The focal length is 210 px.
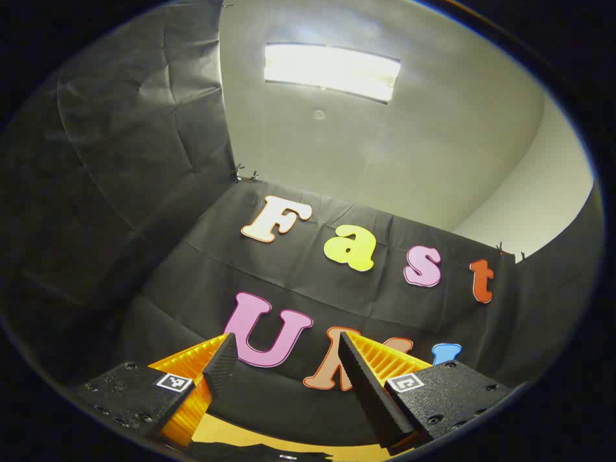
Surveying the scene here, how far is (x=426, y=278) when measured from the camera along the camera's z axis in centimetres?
73.1

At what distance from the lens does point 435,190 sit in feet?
5.341

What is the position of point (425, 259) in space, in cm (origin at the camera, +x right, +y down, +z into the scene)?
(51.3, 13.9, 78.5)

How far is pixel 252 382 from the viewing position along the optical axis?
1.604ft

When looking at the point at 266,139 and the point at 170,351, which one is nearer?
the point at 170,351

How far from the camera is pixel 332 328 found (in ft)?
2.015

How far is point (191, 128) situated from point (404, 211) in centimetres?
195.8

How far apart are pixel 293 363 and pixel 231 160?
1124mm

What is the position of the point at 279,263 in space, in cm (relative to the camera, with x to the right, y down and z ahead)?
(-11.0, 14.2, 78.6)

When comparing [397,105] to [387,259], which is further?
[397,105]

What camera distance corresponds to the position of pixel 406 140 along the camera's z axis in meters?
1.443

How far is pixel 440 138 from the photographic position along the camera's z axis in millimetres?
1276

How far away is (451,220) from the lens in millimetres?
1733

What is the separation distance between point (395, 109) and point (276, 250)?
1540mm

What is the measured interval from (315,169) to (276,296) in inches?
62.60

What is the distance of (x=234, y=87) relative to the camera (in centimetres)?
140.5

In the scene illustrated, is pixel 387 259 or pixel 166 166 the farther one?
pixel 387 259

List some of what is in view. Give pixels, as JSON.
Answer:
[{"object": "yellow tabletop", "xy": [239, 436]}, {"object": "dark garment", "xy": [271, 455]}]
